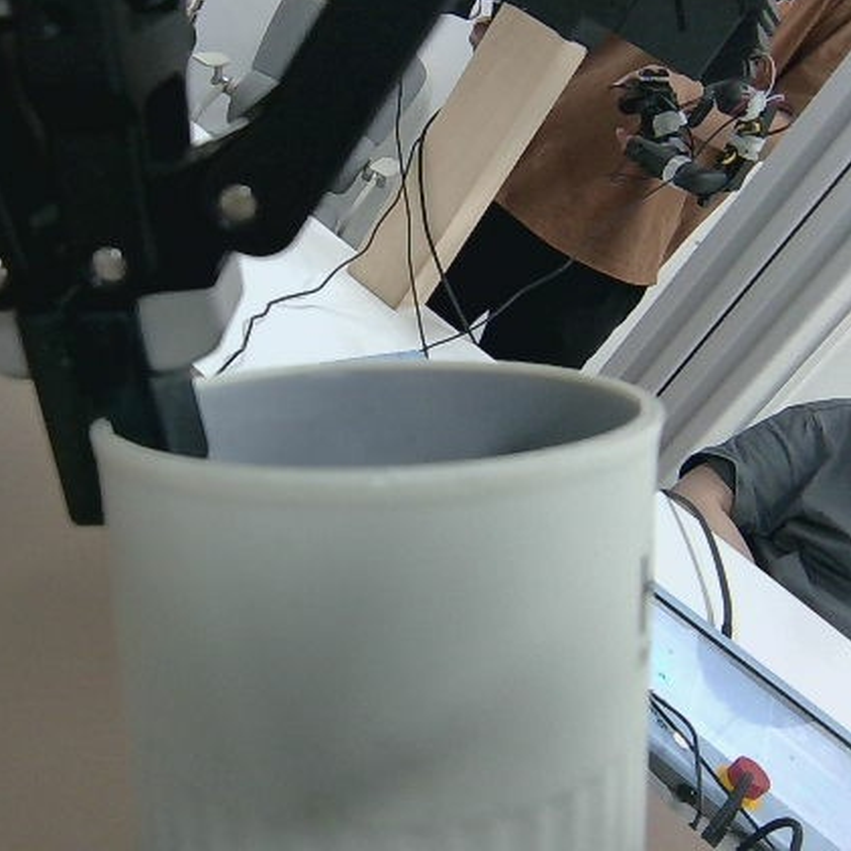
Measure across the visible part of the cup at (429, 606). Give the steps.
Real size ≈ 7.6 cm
Edges: (116, 606), (647, 606)
Size in pixels = 647 - 116 = 531 px
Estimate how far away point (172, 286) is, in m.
0.129
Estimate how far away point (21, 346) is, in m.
0.131
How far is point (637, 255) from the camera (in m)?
1.522
